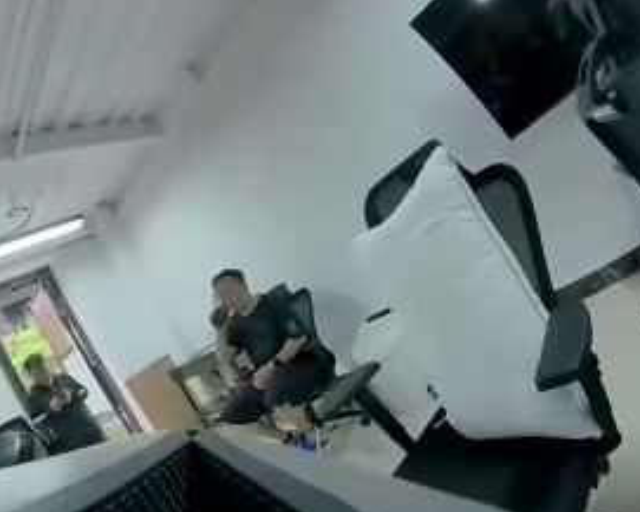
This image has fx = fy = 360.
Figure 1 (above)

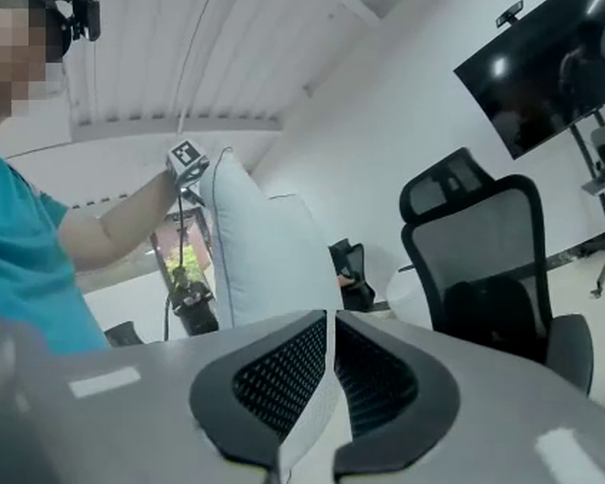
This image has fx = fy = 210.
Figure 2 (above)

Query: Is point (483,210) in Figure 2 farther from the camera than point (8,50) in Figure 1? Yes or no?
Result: no
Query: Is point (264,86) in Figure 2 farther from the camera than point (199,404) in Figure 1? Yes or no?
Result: no
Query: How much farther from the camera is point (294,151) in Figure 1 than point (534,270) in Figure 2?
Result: 207cm
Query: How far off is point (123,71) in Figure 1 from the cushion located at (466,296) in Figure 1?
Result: about 257cm
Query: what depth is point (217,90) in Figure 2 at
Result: about 184cm
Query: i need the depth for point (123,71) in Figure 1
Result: about 213cm
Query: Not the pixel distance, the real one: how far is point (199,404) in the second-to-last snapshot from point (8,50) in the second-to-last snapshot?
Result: about 350cm
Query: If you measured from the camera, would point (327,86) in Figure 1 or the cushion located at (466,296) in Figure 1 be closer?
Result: the cushion located at (466,296) in Figure 1
